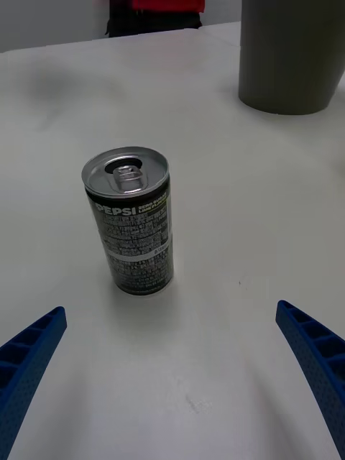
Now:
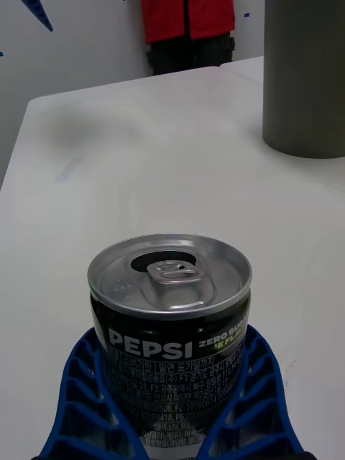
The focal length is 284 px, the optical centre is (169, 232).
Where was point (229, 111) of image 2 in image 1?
[207, 71]
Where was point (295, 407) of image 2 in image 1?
[251, 290]
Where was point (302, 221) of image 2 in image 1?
[267, 164]
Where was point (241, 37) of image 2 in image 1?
[222, 0]
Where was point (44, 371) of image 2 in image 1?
[44, 272]
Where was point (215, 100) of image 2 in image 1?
[194, 60]
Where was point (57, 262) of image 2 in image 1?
[47, 194]
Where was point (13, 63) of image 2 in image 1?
out of view
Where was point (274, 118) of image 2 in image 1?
[247, 75]
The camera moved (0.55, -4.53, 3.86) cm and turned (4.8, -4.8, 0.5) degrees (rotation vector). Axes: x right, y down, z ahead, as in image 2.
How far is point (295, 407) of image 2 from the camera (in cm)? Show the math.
Same point in image 1: (251, 290)
Lens distortion: too large to triangulate
Depth by eye ≈ 17.3 cm
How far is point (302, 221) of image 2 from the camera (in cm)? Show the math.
Same point in image 1: (267, 164)
Lens distortion: small
Without the rotation = (267, 164) rotated by (-4.8, 4.8, -0.5) degrees = (292, 186)
Shift in y = 186 - 221 = -35 px
Pixels from centre = 186 - 232 = -46 px
Depth = (focal length · move down - pixels from centre · move ahead) / shift = (284 · (-4.53) - (-46) · 3.86) / (-35) = (-1286.52 - (-177.56)) / (-35) = -1108.96 / (-35) = 31.7 cm
